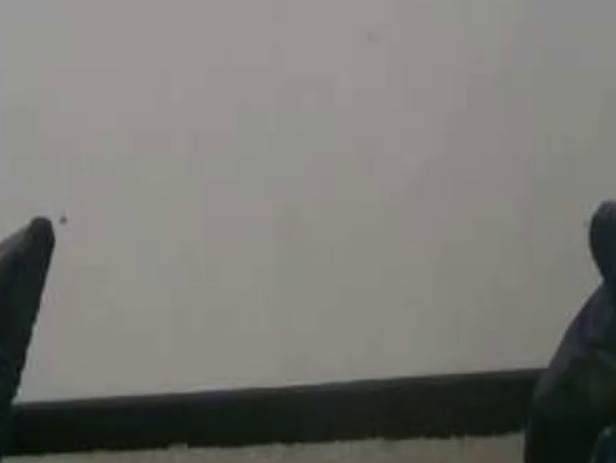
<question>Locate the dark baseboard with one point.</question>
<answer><270, 410></answer>
